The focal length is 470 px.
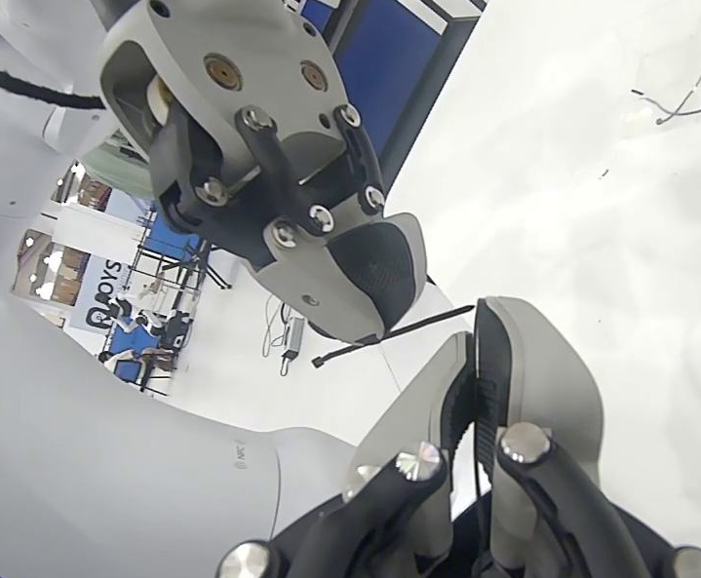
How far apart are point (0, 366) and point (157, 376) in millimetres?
4685

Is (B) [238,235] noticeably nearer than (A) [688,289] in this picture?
Yes

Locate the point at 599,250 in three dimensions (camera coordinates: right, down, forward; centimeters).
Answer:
(21.7, -3.6, 37.9)

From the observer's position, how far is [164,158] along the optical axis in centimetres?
15.0

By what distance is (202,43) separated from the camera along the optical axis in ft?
0.492

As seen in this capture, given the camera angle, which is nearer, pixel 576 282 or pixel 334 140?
pixel 334 140

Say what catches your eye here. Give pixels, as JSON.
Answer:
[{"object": "zip tie", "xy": [433, 320]}]

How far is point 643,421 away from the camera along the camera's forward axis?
0.943 ft

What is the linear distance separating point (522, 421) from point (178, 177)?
0.113 m

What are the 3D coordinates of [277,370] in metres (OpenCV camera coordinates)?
(-0.410, 0.490, 2.909)

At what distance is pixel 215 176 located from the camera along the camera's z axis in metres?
0.148

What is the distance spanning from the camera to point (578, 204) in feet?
1.377

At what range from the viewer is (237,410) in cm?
328.6

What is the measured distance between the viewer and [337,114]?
0.180 m

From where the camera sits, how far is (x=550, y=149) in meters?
0.486

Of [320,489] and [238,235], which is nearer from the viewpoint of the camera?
[238,235]

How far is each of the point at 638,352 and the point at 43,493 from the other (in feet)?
1.410

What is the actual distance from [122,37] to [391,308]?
11.3 cm
